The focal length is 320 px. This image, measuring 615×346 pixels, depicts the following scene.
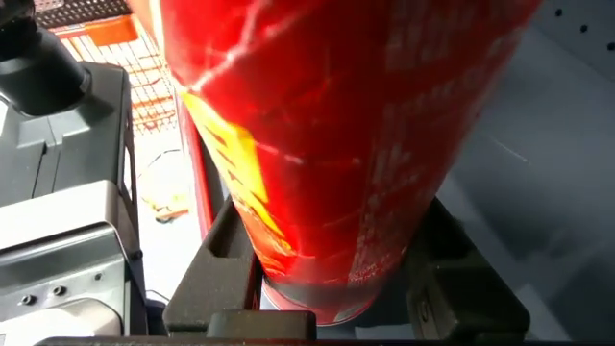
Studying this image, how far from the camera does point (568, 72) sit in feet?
0.732

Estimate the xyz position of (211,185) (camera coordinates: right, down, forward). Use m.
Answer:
(-0.060, 0.009, 0.201)

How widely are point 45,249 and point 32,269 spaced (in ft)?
0.076

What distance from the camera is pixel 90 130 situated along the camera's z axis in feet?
1.173

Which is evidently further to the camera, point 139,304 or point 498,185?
point 139,304

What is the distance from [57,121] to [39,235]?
14.6 centimetres

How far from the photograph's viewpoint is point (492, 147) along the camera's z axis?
207mm

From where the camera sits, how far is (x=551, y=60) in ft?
0.768

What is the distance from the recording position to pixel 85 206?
0.985 feet

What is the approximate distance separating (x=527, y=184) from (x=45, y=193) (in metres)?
0.417

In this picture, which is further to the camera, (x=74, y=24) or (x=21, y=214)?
(x=74, y=24)

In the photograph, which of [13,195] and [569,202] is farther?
[13,195]

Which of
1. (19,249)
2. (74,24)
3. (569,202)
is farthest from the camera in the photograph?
(74,24)

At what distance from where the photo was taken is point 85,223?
289 mm

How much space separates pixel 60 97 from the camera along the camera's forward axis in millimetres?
355

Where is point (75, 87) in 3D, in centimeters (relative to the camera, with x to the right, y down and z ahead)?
(-27.0, -9.8, 36.3)

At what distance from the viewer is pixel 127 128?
0.379 meters

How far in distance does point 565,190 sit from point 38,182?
0.453 meters

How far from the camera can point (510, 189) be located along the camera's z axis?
19.0 centimetres

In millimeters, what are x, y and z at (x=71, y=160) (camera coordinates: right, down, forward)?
(-253, -12, 336)

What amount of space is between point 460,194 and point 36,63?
42.3cm

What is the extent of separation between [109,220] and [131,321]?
0.308 ft

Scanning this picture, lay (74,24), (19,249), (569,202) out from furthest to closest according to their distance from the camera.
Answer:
(74,24) > (19,249) > (569,202)
